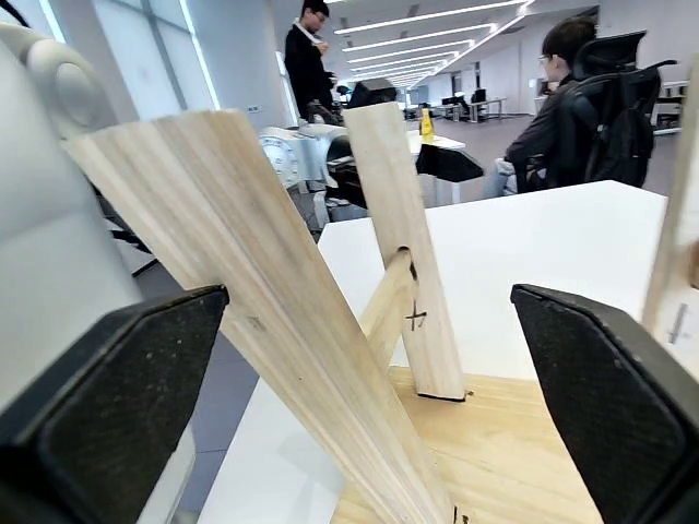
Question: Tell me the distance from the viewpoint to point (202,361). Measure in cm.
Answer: 8.7 cm.

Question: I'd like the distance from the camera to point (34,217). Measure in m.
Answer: 0.184 m.

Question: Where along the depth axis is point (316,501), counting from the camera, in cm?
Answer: 23.4 cm.

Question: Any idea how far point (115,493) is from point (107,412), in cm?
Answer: 1.8 cm.

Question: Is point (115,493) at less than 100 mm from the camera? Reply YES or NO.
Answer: YES.

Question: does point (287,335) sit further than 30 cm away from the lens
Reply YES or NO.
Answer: NO.

